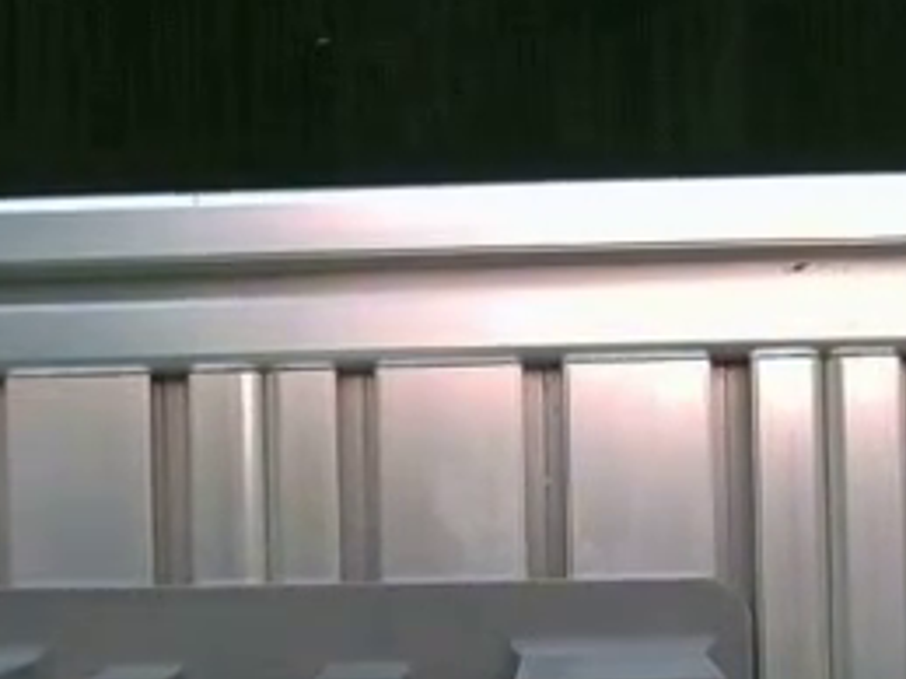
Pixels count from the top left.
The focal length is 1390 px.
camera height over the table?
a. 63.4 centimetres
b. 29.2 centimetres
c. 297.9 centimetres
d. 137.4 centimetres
b. 29.2 centimetres
